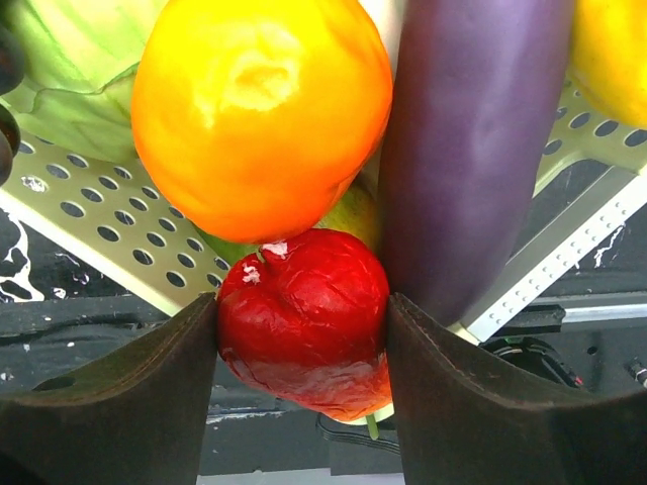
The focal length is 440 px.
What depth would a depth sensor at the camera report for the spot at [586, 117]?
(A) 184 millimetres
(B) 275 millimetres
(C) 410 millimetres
(A)
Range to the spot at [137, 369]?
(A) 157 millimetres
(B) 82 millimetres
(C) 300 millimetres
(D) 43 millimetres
(B)
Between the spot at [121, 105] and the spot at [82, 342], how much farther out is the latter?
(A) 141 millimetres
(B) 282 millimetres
(A)
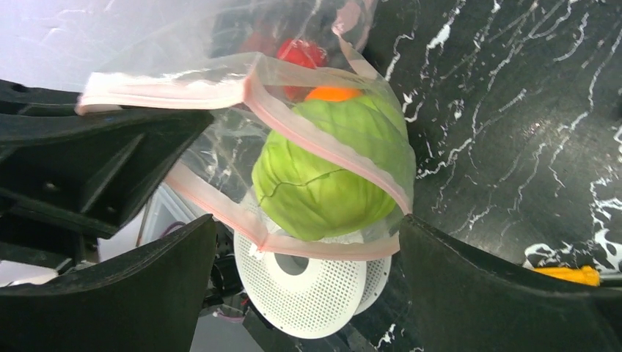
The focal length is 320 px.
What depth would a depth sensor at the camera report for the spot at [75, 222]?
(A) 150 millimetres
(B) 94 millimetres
(A)
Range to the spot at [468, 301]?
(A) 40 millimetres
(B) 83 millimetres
(B)
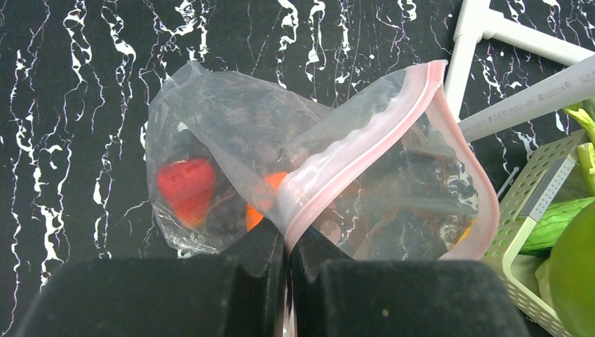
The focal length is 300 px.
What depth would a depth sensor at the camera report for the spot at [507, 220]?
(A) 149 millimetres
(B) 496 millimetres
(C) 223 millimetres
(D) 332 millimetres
(D)
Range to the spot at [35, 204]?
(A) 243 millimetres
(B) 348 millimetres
(B)
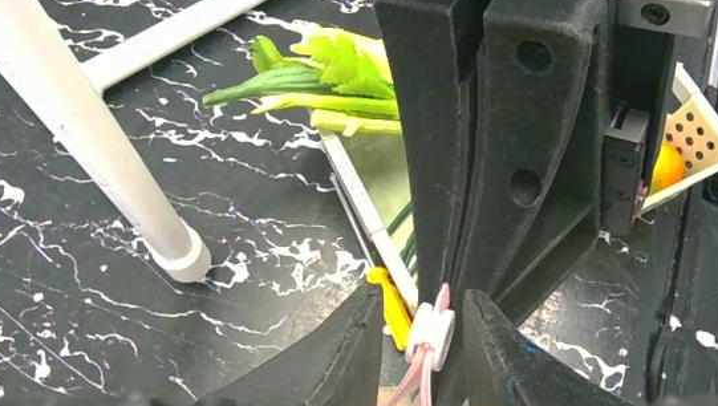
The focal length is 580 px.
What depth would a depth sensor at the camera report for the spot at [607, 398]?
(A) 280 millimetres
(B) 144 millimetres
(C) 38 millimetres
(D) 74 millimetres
(D)
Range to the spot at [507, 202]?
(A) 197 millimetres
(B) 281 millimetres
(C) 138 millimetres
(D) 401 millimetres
(C)
